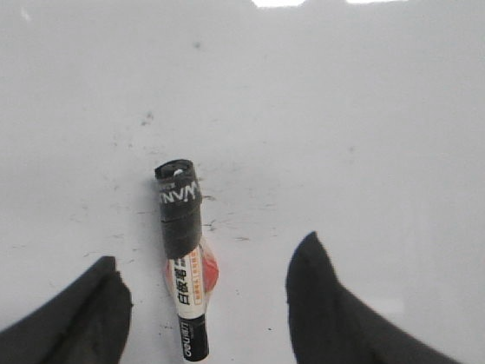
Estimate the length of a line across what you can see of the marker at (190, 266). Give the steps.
Real size ~ 11.0 cm
Edges: (175, 159), (204, 360)
Size in the image = sqrt((204 - 175)**2 + (360 - 159)**2) = 203 px
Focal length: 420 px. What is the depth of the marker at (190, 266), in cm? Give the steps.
Depth = focal length * real size / size in the image = 420 * 11.0 / 203 = 22.8 cm
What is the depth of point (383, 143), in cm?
21.5
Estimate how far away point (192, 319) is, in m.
0.221
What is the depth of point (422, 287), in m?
0.243
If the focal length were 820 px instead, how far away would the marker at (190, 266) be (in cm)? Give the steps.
Depth = focal length * real size / size in the image = 820 * 11.0 / 203 = 44.4 cm
